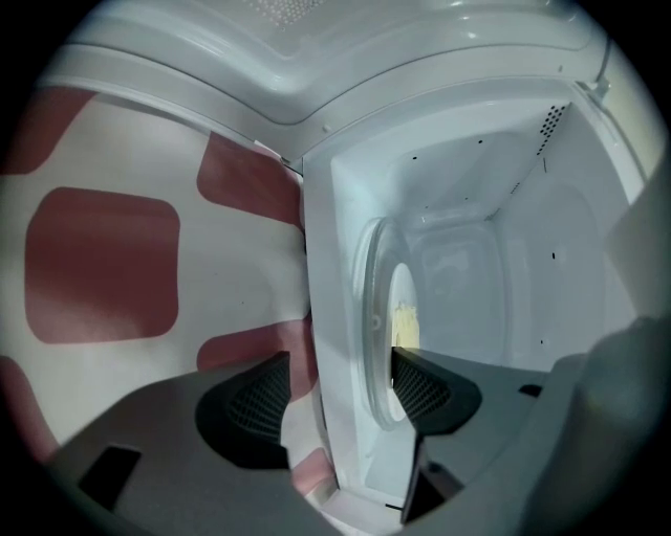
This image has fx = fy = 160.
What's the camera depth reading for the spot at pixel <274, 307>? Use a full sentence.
The spot at pixel <274, 307> lies at roughly 103 millimeters from the camera.
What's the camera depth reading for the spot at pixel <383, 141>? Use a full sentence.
The spot at pixel <383, 141> lies at roughly 85 millimeters from the camera.
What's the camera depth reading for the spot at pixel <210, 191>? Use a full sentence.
The spot at pixel <210, 191> lies at roughly 73 millimeters from the camera.
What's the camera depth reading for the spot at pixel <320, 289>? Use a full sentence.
The spot at pixel <320, 289> lies at roughly 98 millimeters from the camera.
